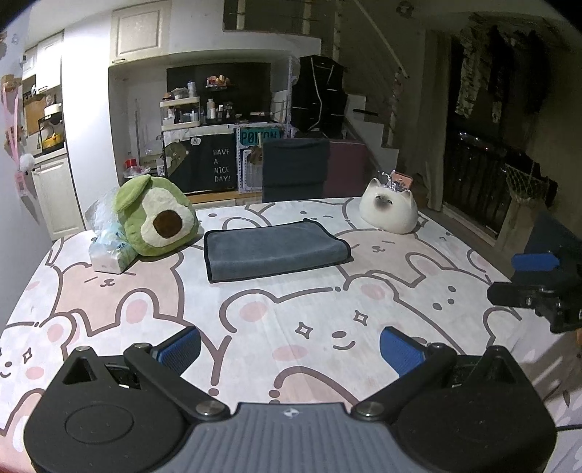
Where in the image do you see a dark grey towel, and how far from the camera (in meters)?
(272, 249), 0.585 meters

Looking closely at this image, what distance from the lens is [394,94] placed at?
207.4cm

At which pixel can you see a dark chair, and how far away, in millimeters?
(294, 169), 1406 millimeters

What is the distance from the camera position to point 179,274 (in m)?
0.518

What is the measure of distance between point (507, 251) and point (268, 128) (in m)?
2.481

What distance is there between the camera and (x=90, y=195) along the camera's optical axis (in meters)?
1.791

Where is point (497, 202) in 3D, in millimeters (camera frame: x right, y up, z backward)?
(2167, 658, -2178)

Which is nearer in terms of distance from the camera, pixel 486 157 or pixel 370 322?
pixel 370 322

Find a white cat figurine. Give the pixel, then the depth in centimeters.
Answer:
(389, 211), 68.1 centimeters

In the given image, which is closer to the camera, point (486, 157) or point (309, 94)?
point (309, 94)

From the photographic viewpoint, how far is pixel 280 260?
1.751ft

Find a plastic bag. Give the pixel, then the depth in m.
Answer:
[105, 240], 0.476 m

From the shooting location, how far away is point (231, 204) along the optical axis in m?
2.277

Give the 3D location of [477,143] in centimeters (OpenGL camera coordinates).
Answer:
(203.8, 132.4, -221.1)

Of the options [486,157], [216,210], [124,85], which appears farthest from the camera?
[486,157]

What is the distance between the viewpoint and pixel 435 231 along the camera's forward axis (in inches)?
29.02

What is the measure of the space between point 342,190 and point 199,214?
68.33 inches

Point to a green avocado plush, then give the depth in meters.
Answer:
(156,218), 0.532 meters

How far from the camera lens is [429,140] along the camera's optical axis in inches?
104.88

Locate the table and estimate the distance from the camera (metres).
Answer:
(309, 327), 0.424 metres

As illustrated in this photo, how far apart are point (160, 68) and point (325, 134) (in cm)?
163.4

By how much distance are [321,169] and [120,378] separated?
1525mm

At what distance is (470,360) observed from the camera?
0.279 feet
